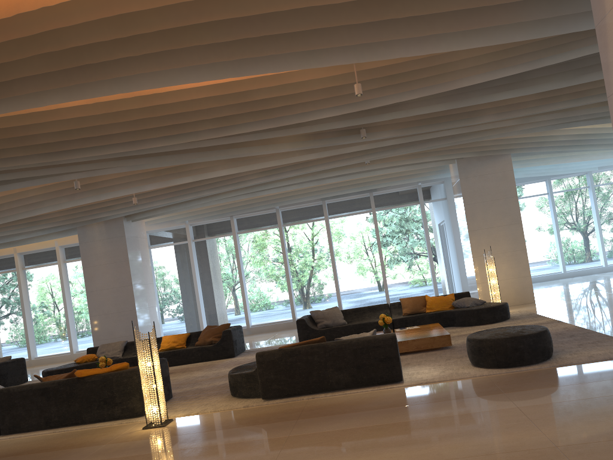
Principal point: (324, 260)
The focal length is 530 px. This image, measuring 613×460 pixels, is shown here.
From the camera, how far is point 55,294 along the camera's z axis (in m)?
16.4

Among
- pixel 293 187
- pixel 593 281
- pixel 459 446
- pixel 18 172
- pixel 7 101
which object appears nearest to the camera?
pixel 459 446

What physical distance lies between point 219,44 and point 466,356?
4821mm

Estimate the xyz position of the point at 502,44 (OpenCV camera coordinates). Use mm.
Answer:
(2166, -2633, 6473)

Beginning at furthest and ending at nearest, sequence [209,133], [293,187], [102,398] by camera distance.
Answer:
[293,187] > [209,133] > [102,398]

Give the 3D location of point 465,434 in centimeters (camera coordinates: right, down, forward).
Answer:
(107, 132, 405)

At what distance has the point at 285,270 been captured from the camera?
15.4 metres

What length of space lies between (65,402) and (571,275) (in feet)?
54.6

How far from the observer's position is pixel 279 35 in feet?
17.1

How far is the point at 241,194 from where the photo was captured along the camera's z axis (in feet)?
40.0

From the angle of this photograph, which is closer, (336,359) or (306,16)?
(306,16)

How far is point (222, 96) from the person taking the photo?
691cm

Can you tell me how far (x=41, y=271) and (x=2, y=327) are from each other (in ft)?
7.13

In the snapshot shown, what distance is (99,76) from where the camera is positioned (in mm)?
5184

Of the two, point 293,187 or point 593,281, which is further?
point 593,281

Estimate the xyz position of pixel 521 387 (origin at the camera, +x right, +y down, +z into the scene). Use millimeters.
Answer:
(1907, 1226, 5144)

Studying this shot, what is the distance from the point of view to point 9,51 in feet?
16.0

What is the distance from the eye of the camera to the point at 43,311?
16397 mm

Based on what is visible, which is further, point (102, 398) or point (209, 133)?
point (209, 133)

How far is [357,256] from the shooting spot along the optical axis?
50.6 feet

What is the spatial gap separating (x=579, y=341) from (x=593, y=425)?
338 cm

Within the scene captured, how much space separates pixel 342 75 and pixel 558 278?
14.2 m

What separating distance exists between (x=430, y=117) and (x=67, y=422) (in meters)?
6.91
